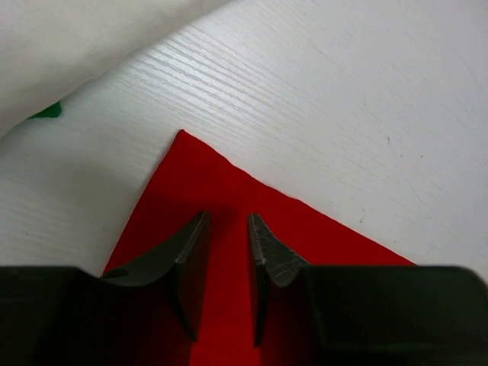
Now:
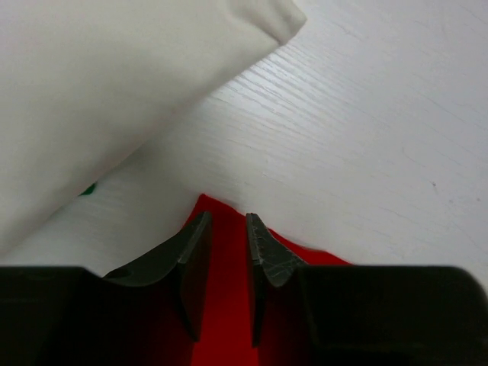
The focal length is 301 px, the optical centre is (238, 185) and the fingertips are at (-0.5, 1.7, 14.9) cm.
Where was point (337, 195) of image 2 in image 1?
[309, 143]
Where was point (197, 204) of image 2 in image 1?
[175, 141]
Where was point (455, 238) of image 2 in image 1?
[404, 191]
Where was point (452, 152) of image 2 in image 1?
[402, 110]
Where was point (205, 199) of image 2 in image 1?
[183, 135]
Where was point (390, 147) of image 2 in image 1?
[353, 99]
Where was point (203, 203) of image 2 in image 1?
[181, 139]
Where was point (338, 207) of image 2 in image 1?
[310, 155]
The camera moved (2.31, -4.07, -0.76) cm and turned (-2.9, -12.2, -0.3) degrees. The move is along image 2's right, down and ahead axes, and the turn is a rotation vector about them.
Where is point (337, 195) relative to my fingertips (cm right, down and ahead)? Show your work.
Same point in image 1: (309, 143)
Lens distortion: small
Corrected for the turn = (309, 143) rotated by (2.9, 12.2, 0.3) degrees = (383, 124)
Disparity in y = 124 - 195 = -71 px
Pixels from centre = 124 - 185 = -61 px
Depth = (focal length · move down - pixels from centre · move ahead) / disparity = (301 · (-4.07) - (-61) · (-0.76)) / (-71) = (-1225.07 - 46.36) / (-71) = -1271.43 / (-71) = 17.9 cm
Right of the camera = (x - centre x) · depth / focal length = (337 - 238) · 17.9 / 301 = 5.9 cm
Down from the camera = (y - centre y) · depth / focal length = (195 - 185) · 17.9 / 301 = 0.6 cm
From the fingertips = (right, down, depth) - fingertips = (5.9, 0.6, 17.9) - (-0.5, 1.7, 14.9) = (6.4, -1.1, 3.0) cm
Between the fingers? no
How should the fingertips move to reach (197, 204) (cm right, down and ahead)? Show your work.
Same point in image 1: (175, 141)
Lens distortion: small
Corrected for the turn = (175, 141) rotated by (2.9, 12.2, 0.3) degrees = (240, 126)
Disparity in y = 126 - 204 = -78 px
Pixels from centre = 126 - 185 = -59 px
Depth = (focal length · move down - pixels from centre · move ahead) / disparity = (301 · (-4.07) - (-59) · (-0.76)) / (-78) = (-1225.07 - 44.84) / (-78) = -1269.91 / (-78) = 16.3 cm
Right of the camera = (x - centre x) · depth / focal length = (197 - 238) · 16.3 / 301 = -2.2 cm
Down from the camera = (y - centre y) · depth / focal length = (204 - 185) · 16.3 / 301 = 1.0 cm
From the fingertips = (right, down, depth) - fingertips = (-2.2, 1.0, 16.3) - (-0.5, 1.7, 14.9) = (-1.7, -0.7, 1.4) cm
Between the fingers? maybe
